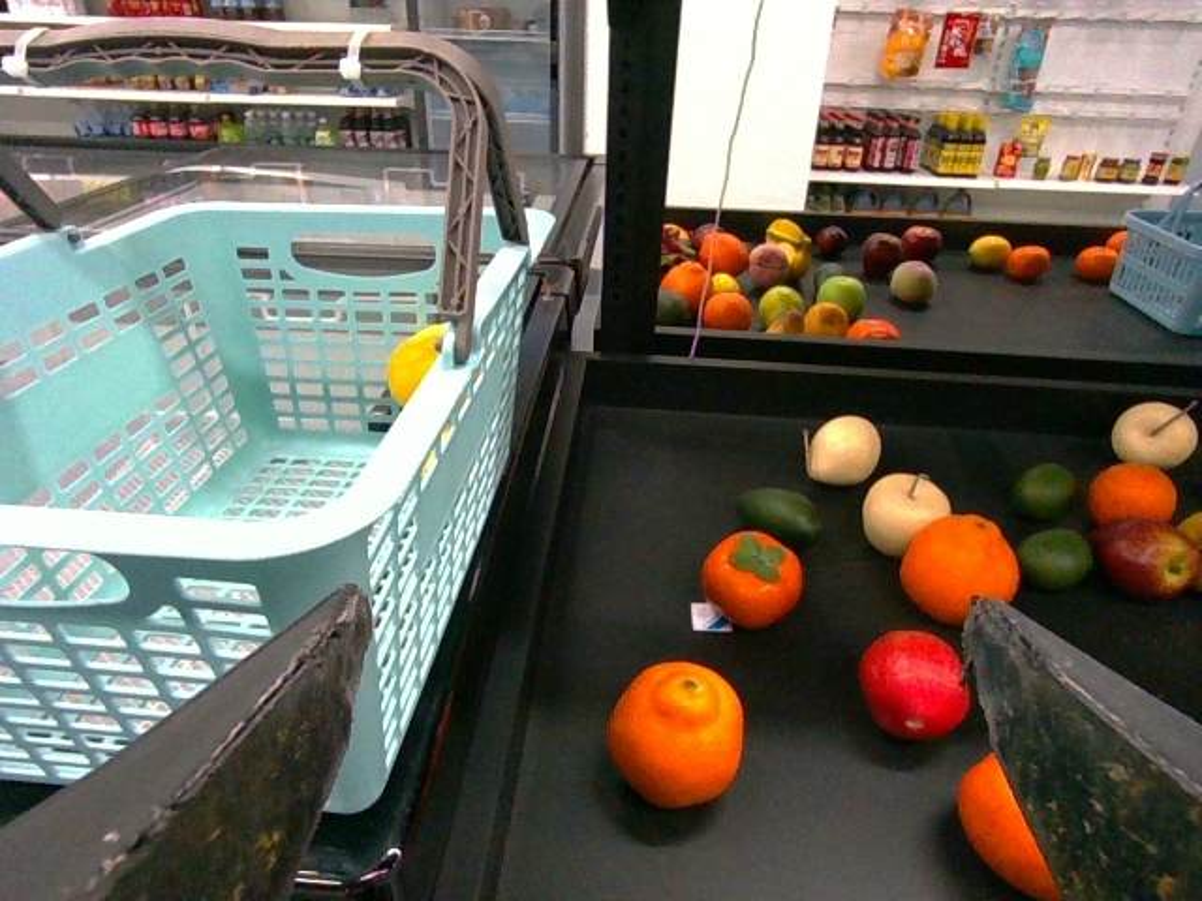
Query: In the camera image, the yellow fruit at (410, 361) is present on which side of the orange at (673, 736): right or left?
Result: Left.
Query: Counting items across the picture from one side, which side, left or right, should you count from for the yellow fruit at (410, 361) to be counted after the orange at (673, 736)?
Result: Right.
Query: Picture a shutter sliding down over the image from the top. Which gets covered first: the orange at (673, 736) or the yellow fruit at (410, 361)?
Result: The yellow fruit.
